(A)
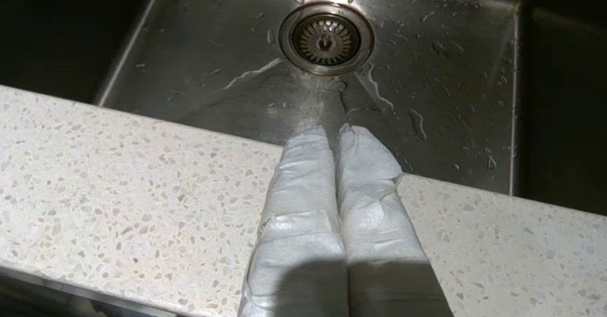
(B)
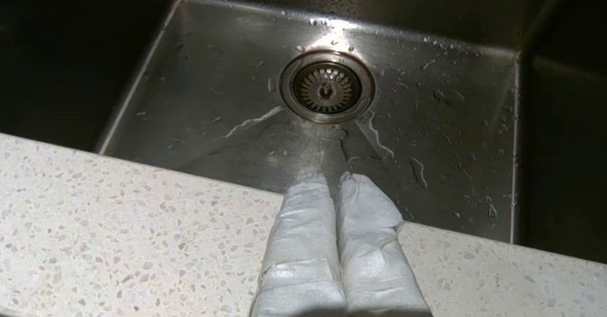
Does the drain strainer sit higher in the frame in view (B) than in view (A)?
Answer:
no
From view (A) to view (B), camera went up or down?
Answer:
up
